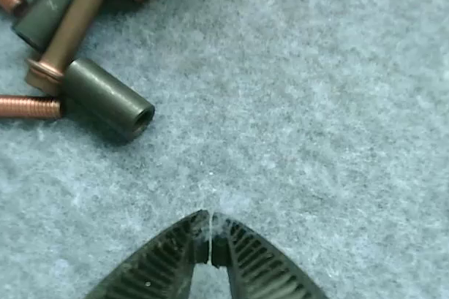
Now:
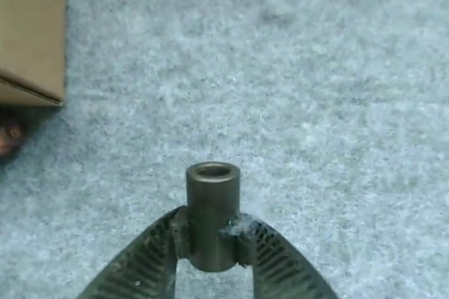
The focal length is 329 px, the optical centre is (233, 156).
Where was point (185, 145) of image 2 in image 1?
[313, 49]
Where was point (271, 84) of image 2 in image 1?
[414, 20]
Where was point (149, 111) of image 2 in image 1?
[287, 6]
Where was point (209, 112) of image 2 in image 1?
[346, 26]
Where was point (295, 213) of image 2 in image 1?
[408, 151]
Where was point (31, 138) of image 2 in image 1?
out of view
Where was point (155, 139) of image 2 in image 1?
[285, 34]
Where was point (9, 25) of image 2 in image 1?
out of view
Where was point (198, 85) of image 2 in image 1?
out of view
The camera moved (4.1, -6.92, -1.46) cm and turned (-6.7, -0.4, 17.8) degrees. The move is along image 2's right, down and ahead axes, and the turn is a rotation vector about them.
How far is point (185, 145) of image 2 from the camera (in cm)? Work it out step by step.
Match in image 1: (313, 49)
Lens distortion: small
Corrected for the turn = (313, 49) rotated by (6.7, 0.4, -17.8) degrees = (275, -16)
Parallax in y = -16 − 145 = -161 px
Pixels from centre = -16 − 156 = -172 px
Depth = (focal length × move down − pixels from centre × move ahead) / parallax = (329 × (-6.92) − (-172) × (-1.46)) / (-161) = (-2276.68 − 251.12) / (-161) = -2527.8 / (-161) = 15.7 cm
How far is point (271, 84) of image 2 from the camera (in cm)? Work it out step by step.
Match in image 1: (414, 20)
Lens distortion: small
Corrected for the turn = (414, 20) rotated by (6.7, 0.4, -17.8) degrees = (369, -82)
Parallax in y = -82 − 84 = -166 px
Pixels from centre = -82 − 156 = -238 px
Depth = (focal length × move down − pixels from centre × move ahead) / parallax = (329 × (-6.92) − (-238) × (-1.46)) / (-166) = (-2276.68 − 347.48) / (-166) = -2624.16 / (-166) = 15.8 cm
